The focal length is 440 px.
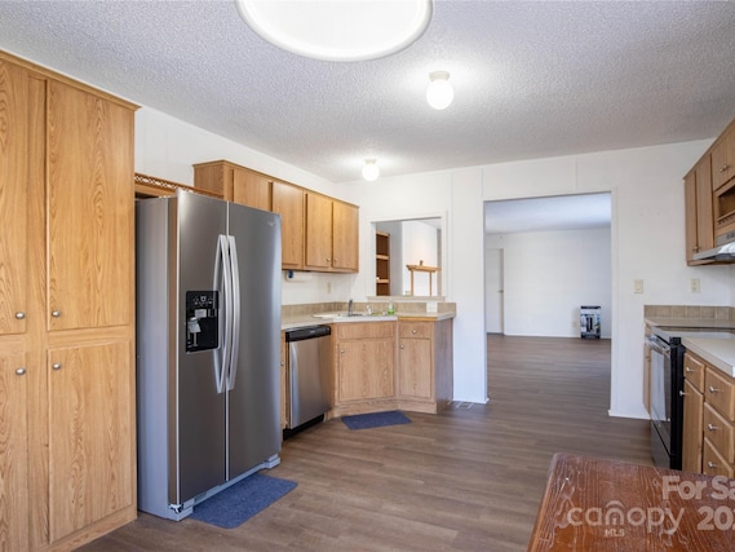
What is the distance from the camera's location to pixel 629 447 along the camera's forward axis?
3.08m

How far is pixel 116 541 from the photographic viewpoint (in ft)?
6.88

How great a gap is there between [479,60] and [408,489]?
7.97ft

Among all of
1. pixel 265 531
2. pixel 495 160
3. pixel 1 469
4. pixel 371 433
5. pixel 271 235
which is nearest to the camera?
pixel 1 469

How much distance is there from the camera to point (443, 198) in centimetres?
455

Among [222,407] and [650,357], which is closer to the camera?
[222,407]

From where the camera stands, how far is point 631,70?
2395mm

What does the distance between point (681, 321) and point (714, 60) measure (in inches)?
72.6

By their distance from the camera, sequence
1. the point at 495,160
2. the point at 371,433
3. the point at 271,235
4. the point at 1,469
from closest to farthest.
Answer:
1. the point at 1,469
2. the point at 271,235
3. the point at 371,433
4. the point at 495,160

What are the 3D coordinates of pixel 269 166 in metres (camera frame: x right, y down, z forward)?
(-0.91, -1.02, 4.10)

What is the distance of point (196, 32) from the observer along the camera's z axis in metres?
2.11

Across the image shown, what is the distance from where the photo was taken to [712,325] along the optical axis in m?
2.92

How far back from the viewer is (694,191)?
3.28 metres

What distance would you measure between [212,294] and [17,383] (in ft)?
2.96

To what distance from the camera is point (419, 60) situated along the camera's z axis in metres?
2.33

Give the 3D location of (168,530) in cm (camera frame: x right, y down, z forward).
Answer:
(-97, 124, 217)

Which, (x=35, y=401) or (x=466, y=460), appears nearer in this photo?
(x=35, y=401)

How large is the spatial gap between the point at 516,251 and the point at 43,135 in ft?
29.9

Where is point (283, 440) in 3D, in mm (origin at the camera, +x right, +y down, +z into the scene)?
(-647, 1271, 3419)

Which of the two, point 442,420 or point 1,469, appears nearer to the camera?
point 1,469

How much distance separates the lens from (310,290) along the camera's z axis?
15.1ft

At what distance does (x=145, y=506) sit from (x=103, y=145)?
186 cm

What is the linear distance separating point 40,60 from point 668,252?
462 cm
